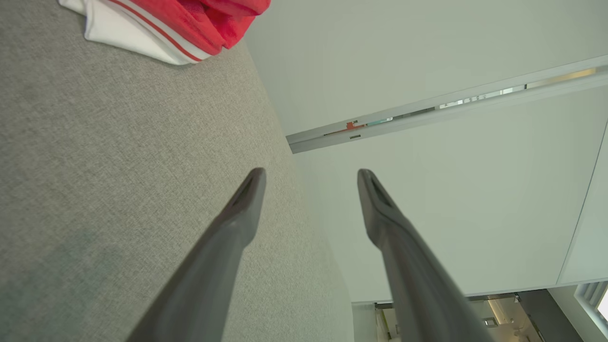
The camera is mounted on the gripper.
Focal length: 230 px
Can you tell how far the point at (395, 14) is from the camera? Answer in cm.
57.7 centimetres

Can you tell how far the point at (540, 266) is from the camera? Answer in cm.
95.3 centimetres

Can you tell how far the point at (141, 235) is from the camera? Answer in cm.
15.2 centimetres

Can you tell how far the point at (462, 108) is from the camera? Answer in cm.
67.3 centimetres

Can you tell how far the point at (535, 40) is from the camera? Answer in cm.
56.0 centimetres

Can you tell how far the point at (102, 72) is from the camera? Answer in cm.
14.6 centimetres

